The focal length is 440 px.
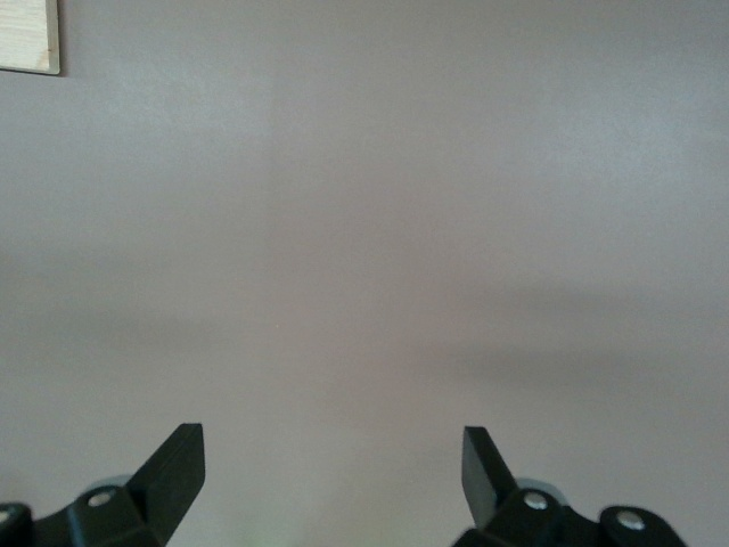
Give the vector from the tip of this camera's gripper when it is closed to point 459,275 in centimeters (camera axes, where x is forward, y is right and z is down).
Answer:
(36.6, 12.1, -6.0)

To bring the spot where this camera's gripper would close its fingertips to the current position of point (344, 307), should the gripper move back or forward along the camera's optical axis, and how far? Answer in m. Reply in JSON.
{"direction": "forward", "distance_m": 0.379}

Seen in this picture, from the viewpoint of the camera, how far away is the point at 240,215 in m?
0.520

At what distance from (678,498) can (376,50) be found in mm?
694

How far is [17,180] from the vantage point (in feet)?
1.696

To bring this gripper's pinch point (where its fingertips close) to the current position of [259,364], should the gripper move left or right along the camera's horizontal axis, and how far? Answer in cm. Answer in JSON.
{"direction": "left", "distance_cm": 12.7}

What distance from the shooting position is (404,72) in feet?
1.574

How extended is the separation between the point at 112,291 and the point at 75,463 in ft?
0.855

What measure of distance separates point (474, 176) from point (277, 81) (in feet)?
0.802

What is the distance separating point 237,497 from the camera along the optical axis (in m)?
0.609

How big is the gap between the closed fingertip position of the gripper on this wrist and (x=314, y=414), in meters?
0.435

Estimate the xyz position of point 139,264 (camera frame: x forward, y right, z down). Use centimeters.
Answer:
(53.7, -27.9, -1.3)

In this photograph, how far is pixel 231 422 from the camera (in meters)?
0.583

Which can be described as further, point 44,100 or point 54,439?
point 54,439

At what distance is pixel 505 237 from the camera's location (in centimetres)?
51.8

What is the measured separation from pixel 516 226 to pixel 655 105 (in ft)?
0.645

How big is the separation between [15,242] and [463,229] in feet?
1.781

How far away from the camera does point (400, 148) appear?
499 mm

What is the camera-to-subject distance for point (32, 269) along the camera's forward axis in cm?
54.1

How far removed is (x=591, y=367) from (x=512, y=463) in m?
0.165

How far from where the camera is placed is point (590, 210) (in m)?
0.509

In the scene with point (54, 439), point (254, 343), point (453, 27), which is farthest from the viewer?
point (54, 439)

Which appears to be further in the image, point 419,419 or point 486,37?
point 419,419

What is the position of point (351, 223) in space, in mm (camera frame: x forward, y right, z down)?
(519, -19, -60)

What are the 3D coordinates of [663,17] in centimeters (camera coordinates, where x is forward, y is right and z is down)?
(46.2, 31.3, -27.2)

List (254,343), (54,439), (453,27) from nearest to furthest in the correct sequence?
(453,27) → (254,343) → (54,439)

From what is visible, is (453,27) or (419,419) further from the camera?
(419,419)
